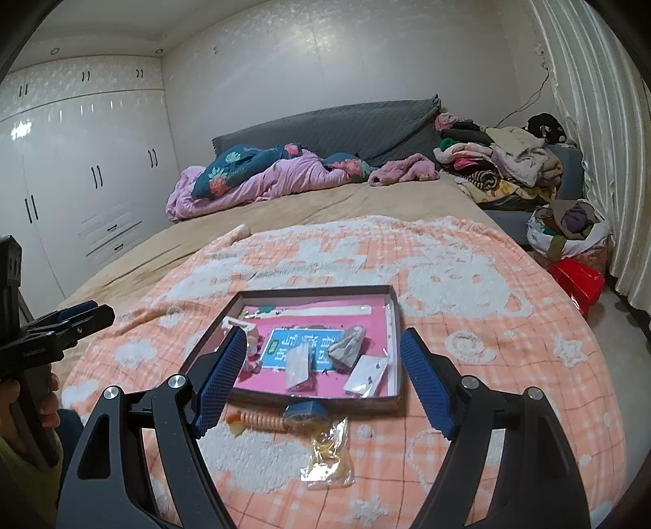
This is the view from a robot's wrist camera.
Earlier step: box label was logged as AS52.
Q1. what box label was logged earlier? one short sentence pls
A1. The box label was logged as AS52.

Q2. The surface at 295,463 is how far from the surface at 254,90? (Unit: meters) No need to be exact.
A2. I'd say 2.7 m.

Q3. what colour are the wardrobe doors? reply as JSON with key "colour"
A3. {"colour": "white"}

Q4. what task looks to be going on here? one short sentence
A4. Someone seems to be using hand-held grippers to sort small items into or out of a box on the bed.

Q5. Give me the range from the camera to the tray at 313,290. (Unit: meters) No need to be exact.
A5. Close to 0.5 m.

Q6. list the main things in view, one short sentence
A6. There's a bed with a blanket, an open box of small packaged items, a pile of clothes, a wardrobe, a curtain and some grippers.

